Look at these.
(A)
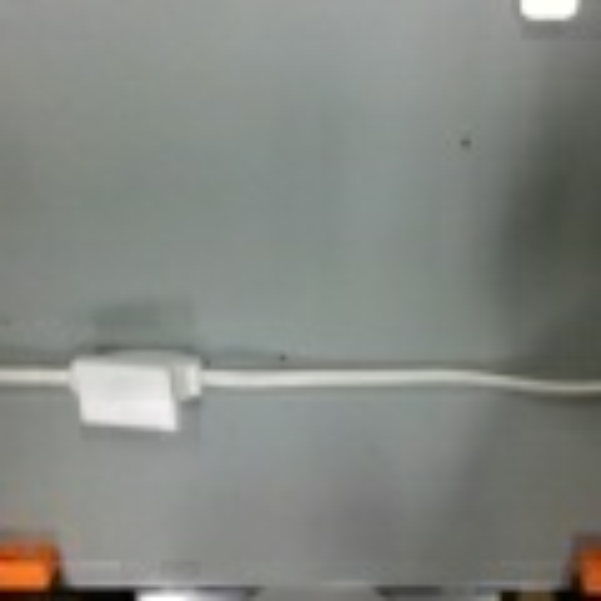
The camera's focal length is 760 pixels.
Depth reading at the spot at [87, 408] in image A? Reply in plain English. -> The spot at [87, 408] in image A sits 13.0 in from the camera.
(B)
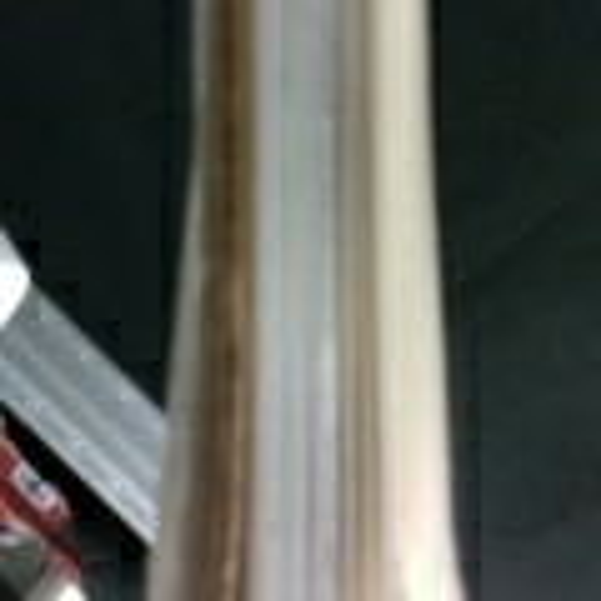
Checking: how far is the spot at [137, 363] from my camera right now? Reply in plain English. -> The distance from the camera to the spot at [137, 363] is 25.8 in.
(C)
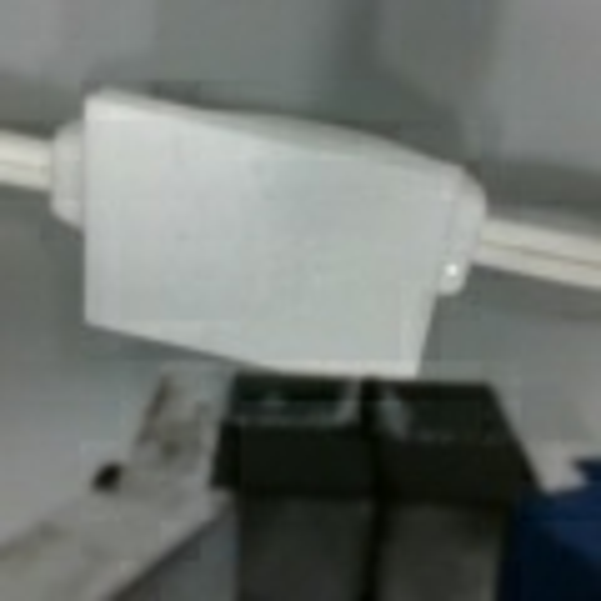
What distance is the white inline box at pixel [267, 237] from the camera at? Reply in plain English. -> The camera's distance to the white inline box at pixel [267, 237] comes out to 3.5 in.
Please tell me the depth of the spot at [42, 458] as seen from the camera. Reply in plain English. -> The spot at [42, 458] is at a depth of 5.4 in.
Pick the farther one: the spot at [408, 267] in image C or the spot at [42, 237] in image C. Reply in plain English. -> In terms of distance to the camera, between the spot at [408, 267] in image C and the spot at [42, 237] in image C the larger belongs to the spot at [42, 237] in image C.
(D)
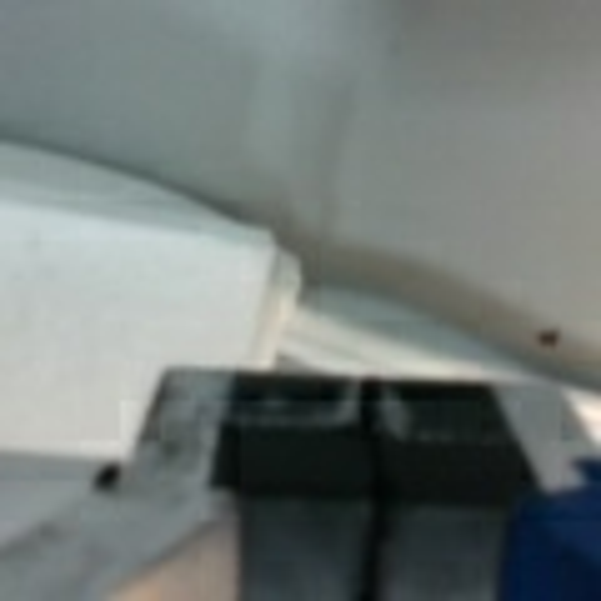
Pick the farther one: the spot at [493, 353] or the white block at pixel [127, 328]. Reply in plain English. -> Of the spot at [493, 353] and the white block at pixel [127, 328], the camera is farther from the spot at [493, 353].
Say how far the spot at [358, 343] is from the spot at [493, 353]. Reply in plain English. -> In the real scene, the spot at [358, 343] and the spot at [493, 353] are separated by 0.8 in, point to point.
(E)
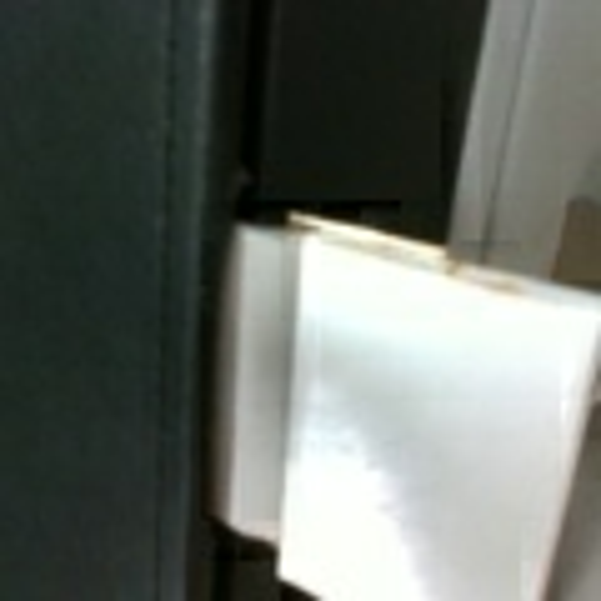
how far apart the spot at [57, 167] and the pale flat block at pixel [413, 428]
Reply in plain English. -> Measured in 3D, the distance from the spot at [57, 167] to the pale flat block at pixel [413, 428] is 2.3 in.
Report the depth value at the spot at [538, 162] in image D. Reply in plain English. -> The spot at [538, 162] in image D lies at roughly 3.7 in from the camera.
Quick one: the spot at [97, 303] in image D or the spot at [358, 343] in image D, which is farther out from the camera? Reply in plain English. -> Given the spot at [358, 343] in image D and the spot at [97, 303] in image D, the farther one from the lens is the spot at [358, 343] in image D.
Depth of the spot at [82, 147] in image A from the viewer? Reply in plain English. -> The scene depth at the spot at [82, 147] in image A is 12.5 in.
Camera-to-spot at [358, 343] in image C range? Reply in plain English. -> The spot at [358, 343] in image C is at a depth of 3.7 in.
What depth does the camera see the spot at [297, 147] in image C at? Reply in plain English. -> The distance from the camera to the spot at [297, 147] in image C is 3.4 in.
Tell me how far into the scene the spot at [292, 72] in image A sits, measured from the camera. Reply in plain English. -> The spot at [292, 72] in image A appears at a camera distance of 12.1 in.
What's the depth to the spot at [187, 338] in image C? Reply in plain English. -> Looking through the camera, the spot at [187, 338] in image C is about 3.8 in away.
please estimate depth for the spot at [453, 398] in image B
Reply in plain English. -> From where the picture was taken, the spot at [453, 398] in image B is about 22.3 in away.
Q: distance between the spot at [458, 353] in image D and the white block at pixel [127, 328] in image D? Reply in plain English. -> The Euclidean distance from the spot at [458, 353] in image D to the white block at pixel [127, 328] in image D measures 1.8 in.
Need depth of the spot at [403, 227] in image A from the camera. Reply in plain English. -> The spot at [403, 227] in image A has a depth from the camera of 12.8 in.
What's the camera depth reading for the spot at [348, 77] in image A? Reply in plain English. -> Looking through the camera, the spot at [348, 77] in image A is about 12.1 in away.
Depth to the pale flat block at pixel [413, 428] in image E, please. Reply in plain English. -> The pale flat block at pixel [413, 428] in image E lies at roughly 3.0 in from the camera.
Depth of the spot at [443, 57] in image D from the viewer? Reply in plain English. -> The spot at [443, 57] in image D is at a depth of 3.5 in.
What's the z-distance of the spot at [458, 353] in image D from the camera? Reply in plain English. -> The z-distance from the camera to the spot at [458, 353] in image D is 3.9 in.
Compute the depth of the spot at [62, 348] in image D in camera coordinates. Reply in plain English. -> The image puts the spot at [62, 348] in image D at a depth of 3.0 in.
